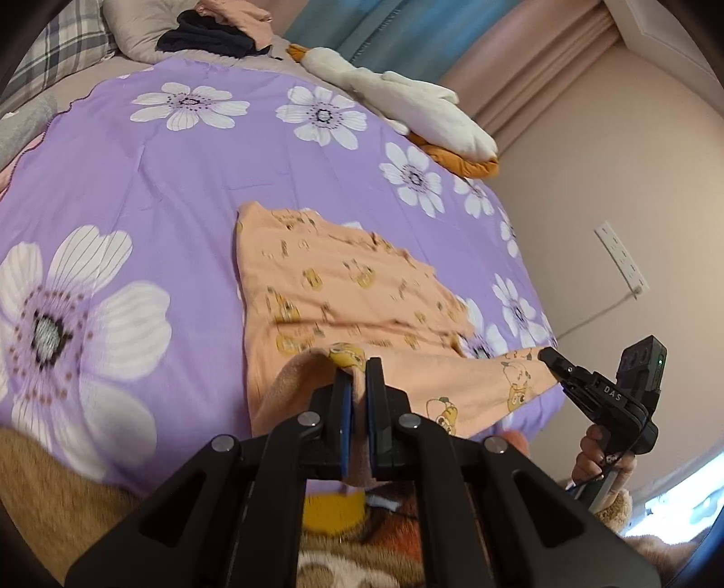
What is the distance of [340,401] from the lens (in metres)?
0.084

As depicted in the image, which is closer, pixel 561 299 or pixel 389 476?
pixel 389 476

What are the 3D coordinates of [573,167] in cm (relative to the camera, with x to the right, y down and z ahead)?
(119.9, -73.3, 112.2)

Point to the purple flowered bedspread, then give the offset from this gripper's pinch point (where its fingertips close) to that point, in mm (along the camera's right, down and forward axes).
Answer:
[150, 181], offset (-251, -170, 105)

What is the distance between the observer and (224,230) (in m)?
0.274

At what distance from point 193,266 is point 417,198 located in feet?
1.881

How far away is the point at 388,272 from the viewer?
0.391m

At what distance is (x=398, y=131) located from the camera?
2.454ft

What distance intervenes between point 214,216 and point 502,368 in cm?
32.9

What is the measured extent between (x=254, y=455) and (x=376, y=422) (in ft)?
0.123

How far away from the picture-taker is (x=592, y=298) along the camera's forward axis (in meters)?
0.987

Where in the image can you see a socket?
(620, 258)

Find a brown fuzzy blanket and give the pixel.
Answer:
[50, 480]

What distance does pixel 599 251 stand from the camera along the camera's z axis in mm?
981

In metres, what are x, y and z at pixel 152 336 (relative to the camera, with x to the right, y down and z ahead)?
(-0.165, 0.032, 0.171)

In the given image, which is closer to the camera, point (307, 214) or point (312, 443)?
point (312, 443)

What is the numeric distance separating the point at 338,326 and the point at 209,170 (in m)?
0.271

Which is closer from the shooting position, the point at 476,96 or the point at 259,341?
the point at 259,341

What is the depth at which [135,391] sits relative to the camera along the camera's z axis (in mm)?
143

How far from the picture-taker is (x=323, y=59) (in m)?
0.701
